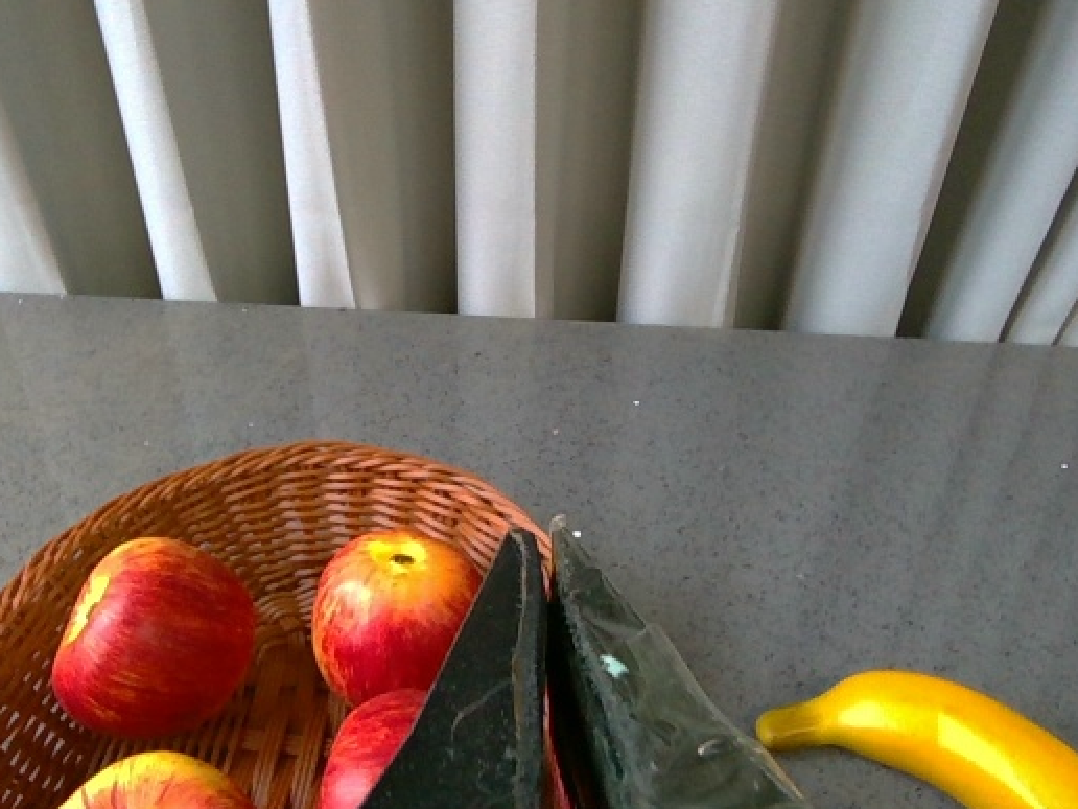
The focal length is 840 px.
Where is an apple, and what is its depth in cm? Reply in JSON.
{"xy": [153, 655], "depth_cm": 29.1}
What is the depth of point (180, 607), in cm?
30.1
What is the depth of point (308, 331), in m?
0.663
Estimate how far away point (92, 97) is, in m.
0.641
